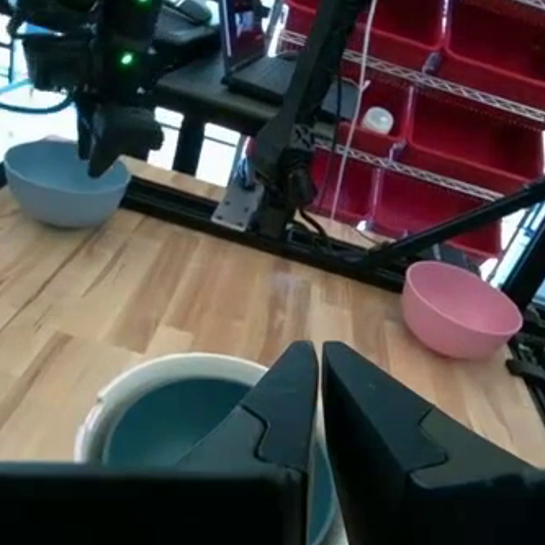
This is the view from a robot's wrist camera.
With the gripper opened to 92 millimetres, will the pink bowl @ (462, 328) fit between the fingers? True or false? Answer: False
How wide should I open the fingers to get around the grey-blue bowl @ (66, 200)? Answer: 143 millimetres
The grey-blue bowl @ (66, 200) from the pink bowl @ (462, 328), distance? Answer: 485 millimetres
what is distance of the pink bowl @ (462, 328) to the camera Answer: 611 millimetres
